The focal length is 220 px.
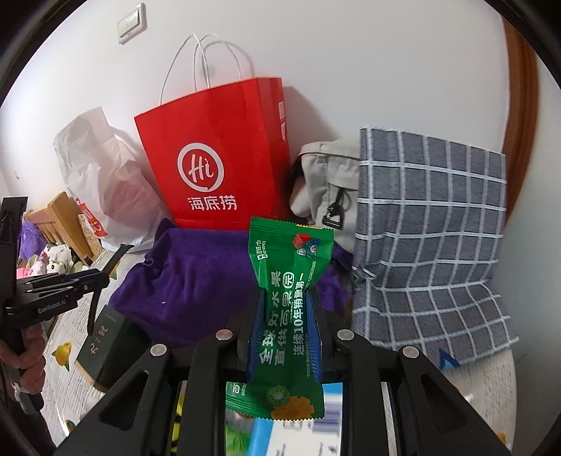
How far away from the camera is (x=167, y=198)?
0.365m

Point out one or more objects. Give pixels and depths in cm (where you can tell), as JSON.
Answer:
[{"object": "purple pouch", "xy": [189, 280], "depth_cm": 33.8}, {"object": "dark green box", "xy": [108, 344]}, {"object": "checked cloth bag", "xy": [427, 239], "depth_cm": 23.8}, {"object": "green wet-wipe packet", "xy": [289, 276], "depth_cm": 11.8}]

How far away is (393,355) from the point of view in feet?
0.208

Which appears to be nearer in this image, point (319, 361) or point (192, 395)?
point (192, 395)

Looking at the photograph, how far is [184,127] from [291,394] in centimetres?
33.3

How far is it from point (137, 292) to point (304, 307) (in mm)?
331

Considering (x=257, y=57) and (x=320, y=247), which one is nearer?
(x=320, y=247)

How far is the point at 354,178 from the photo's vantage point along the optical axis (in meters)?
0.274

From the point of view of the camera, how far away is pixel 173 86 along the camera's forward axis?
0.317 m

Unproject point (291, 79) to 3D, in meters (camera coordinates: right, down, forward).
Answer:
(0.011, -0.271, 0.298)

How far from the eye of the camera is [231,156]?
0.287 m

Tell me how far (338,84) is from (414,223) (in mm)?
258

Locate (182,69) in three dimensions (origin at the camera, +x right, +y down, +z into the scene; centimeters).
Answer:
(-19.9, -32.9, 29.2)

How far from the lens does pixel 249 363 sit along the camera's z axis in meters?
0.063

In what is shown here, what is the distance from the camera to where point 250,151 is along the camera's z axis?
0.910 ft

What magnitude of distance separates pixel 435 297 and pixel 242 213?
331mm

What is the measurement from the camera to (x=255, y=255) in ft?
0.412

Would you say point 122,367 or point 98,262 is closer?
point 122,367
